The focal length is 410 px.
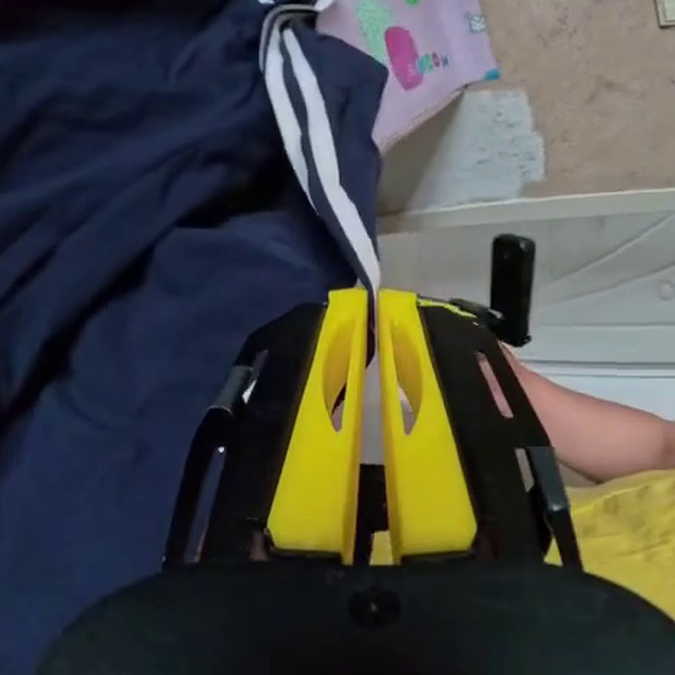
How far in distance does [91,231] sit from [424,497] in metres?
0.215

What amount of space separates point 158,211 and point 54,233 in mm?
63

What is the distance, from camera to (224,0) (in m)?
0.237

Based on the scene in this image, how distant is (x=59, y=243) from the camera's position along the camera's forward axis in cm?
18.8

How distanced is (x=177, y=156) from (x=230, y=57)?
0.088 meters

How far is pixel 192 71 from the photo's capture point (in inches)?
8.77

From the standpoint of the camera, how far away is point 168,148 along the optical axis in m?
0.219

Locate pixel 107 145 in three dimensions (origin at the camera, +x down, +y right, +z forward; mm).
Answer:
(-105, -135, 198)

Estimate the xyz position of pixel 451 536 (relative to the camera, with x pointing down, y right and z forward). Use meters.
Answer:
(0.035, 0.019, 0.064)

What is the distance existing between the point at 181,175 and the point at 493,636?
0.847 ft

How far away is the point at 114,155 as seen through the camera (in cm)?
20.1

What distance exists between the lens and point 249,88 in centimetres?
24.6

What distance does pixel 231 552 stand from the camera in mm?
63

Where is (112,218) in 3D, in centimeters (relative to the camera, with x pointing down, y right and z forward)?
(-6.2, -12.8, 20.5)

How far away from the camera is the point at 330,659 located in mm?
45

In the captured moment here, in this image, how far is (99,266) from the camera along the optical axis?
0.664 feet
